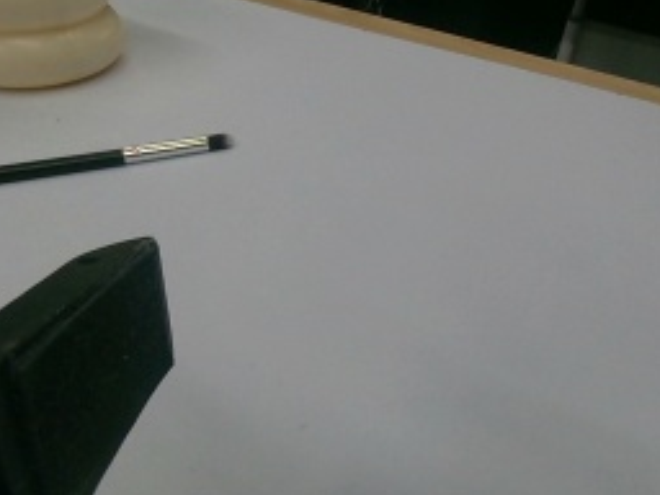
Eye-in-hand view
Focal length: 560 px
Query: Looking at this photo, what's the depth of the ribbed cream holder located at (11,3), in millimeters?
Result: 307 mm
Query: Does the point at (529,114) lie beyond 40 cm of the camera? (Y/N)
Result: N
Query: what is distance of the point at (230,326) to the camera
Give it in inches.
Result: 8.0 in
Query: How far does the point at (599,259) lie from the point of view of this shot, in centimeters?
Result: 23.4 cm
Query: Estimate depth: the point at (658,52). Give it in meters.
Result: 1.423 m
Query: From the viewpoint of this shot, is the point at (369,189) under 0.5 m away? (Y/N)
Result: Y
